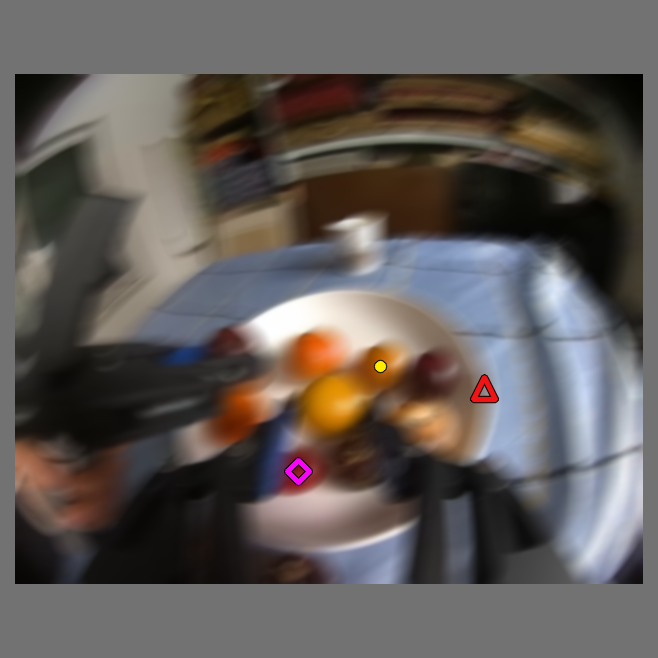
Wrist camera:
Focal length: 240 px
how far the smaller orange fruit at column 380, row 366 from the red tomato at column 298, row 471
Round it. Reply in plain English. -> The distance of the smaller orange fruit at column 380, row 366 from the red tomato at column 298, row 471 is about 10 cm.
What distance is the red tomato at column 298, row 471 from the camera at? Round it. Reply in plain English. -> Seen from the camera, the red tomato at column 298, row 471 lies at a depth of 13 cm.
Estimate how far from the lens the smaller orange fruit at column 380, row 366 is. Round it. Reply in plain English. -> From the lens, the smaller orange fruit at column 380, row 366 is about 18 cm away.
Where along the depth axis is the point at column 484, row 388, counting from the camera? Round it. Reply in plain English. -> The depth of the point at column 484, row 388 is 14 cm.
